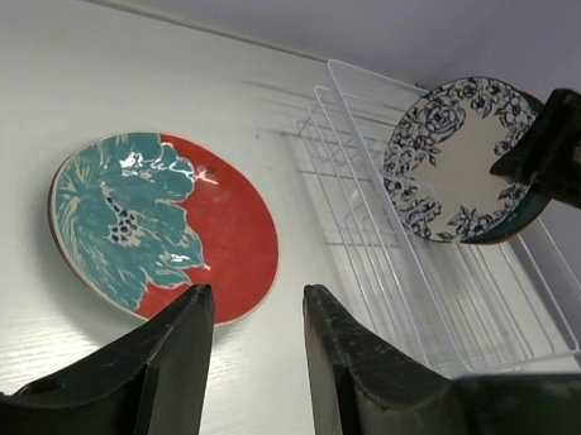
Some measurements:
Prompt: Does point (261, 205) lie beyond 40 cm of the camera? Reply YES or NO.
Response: YES.

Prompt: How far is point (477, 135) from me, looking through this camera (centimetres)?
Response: About 63.6 cm.

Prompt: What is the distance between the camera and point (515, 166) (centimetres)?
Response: About 52.8 cm.

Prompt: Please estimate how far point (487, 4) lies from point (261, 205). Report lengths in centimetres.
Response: About 66.7 cm.

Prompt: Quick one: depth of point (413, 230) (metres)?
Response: About 0.676 m.

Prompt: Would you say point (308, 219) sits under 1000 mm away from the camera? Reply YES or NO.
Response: YES.

